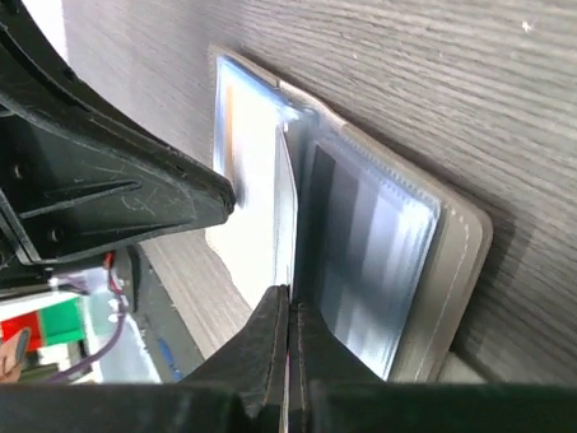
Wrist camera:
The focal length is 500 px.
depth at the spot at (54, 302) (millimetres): 1028
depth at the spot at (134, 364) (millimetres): 547
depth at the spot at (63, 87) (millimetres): 195
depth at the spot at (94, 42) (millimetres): 480
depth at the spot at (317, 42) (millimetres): 163
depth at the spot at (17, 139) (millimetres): 190
